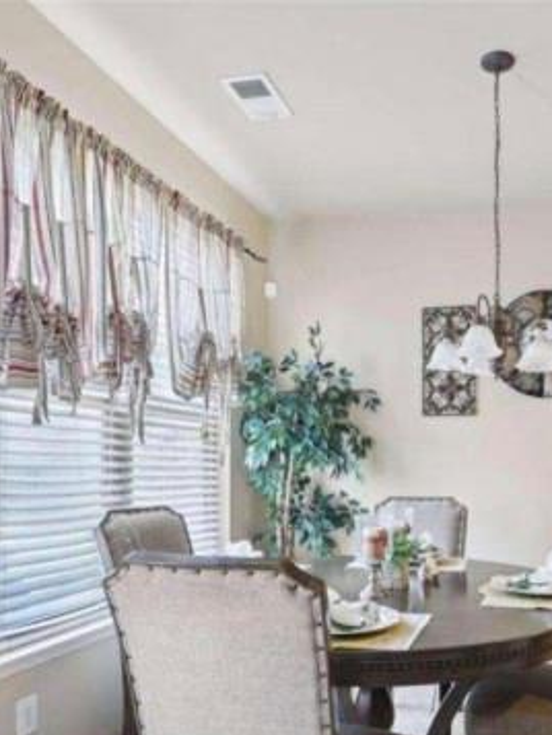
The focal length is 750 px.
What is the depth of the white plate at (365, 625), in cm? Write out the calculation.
Edge pixels: (329, 621), (401, 620)
Real size ≈ 18.2 cm
Apparent size = √((401 - 329)² + (621 - 620)²) = 72 px
Depth = focal length · real size / apparent size = 750 · 18.2 / 72 = 189.6 cm
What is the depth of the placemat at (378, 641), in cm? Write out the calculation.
Edge pixels: (333, 646), (430, 614)
Real size ≈ 24.7 cm
Apparent size = √((430 - 333)² + (646 - 614)²) = 102 px
Depth = focal length · real size / apparent size = 750 · 24.7 / 102 = 181.6 cm
